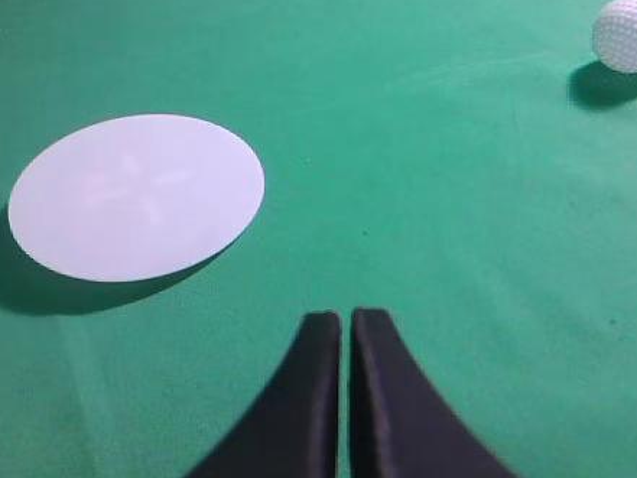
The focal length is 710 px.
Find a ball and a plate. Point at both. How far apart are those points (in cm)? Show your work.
Ball: pixel (634, 32), depth ≈ 35.9 cm
Plate: pixel (136, 198), depth ≈ 34.0 cm
Gap in the image plane ≈ 25.9 cm
Depth gap = 35.9 - 34.0 = 1.9 cm
Distance = √(gap in the image plane² + depth gap²) = √(25.9² + 1.9²) = 26.0 cm
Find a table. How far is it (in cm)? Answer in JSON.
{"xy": [451, 231], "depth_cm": 30.8}
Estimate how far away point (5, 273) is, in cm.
32.2
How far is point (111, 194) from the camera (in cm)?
34.3
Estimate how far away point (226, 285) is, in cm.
30.1
